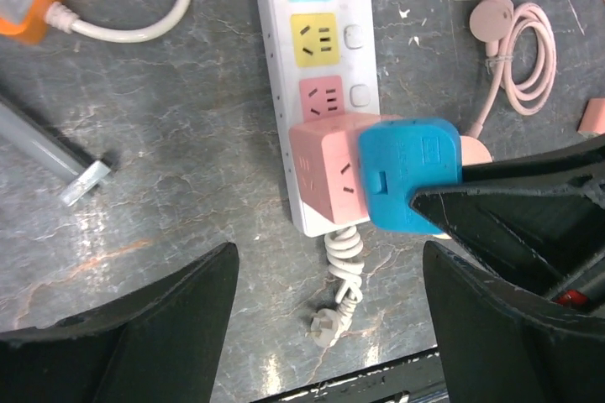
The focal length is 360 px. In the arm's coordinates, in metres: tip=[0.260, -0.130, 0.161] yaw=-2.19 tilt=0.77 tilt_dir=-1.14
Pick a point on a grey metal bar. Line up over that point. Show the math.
Grey metal bar: pixel (30, 134)
Going straight down, the gripper lands at: (243, 186)
Error right in the picture ≈ -0.122 m
Error up in the picture ≈ 0.045 m
Picture right, in the arm's axes = (cos(yaw), sin(yaw)) = (cos(-2.19), sin(-2.19)) = (-0.580, -0.814)
Picture up, in the arm's axes = (-sin(yaw), cos(yaw)) = (0.814, -0.580)
Move = error right × picture right + error up × picture up = -0.122 × (-0.580, -0.814) + 0.045 × (0.814, -0.580) = (0.107, 0.073) m
Goal = tip + move = (0.260, -0.130) + (0.107, 0.073) = (0.367, -0.057) m
Length of the move = √(0.107² + 0.073²) = 0.130 m
Lined up already (within 0.02 m)? 0.130 ≥ 0.02, so no
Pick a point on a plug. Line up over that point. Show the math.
Plug: pixel (408, 172)
Going straight down, the gripper lands at: (243, 186)
Error right in the picture ≈ 0.063 m
Error up in the picture ≈ 0.023 m
Picture right, in the arm's axes = (cos(yaw), sin(yaw)) = (cos(-2.19), sin(-2.19)) = (-0.580, -0.814)
Picture up, in the arm's axes = (-sin(yaw), cos(yaw)) = (0.814, -0.580)
Move = error right × picture right + error up × picture up = 0.063 × (-0.580, -0.814) + 0.023 × (0.814, -0.580) = (-0.018, -0.065) m
Goal = tip + move = (0.260, -0.130) + (-0.018, -0.065) = (0.242, -0.195) m
Length of the move = √((-0.018)² + (-0.065)²) = 0.067 m
Lined up already (within 0.02 m)? 0.067 ≥ 0.02, so no
